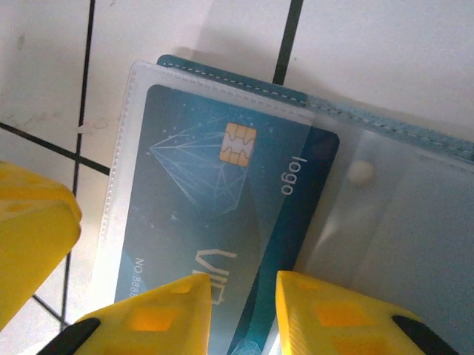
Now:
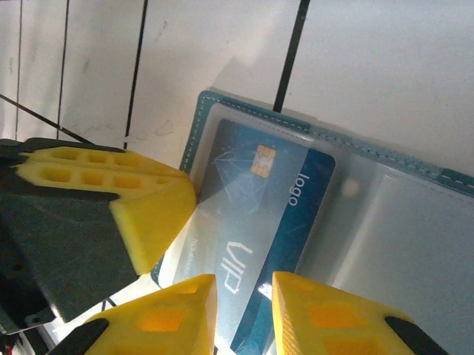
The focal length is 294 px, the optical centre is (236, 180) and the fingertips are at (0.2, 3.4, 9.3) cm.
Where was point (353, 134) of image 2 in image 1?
[362, 105]
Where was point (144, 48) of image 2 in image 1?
[96, 14]
